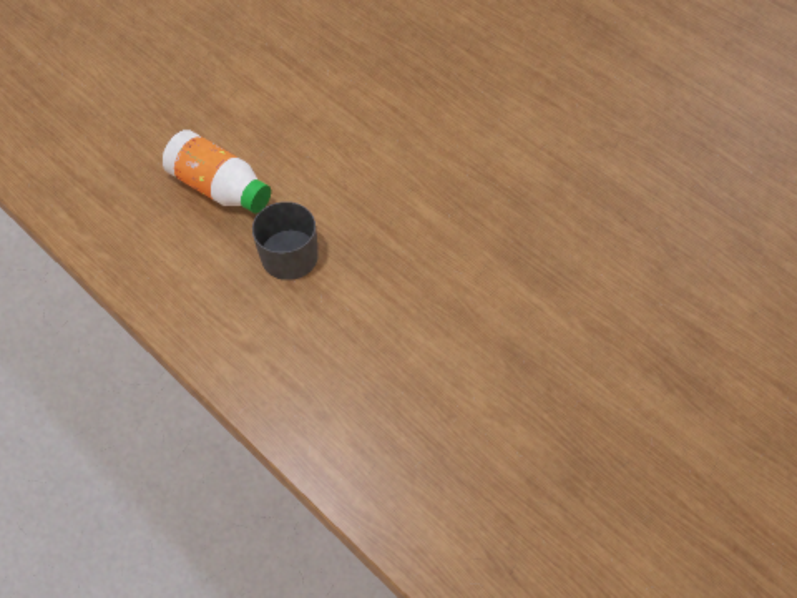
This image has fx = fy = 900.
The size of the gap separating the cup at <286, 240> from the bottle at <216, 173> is 0.9 inches.
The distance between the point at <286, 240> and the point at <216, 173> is 3.6 inches.
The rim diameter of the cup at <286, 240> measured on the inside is 2.2 inches.
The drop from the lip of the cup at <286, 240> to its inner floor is 1.6 inches.
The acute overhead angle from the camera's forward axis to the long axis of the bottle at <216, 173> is 54 degrees.
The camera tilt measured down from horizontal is 58 degrees.
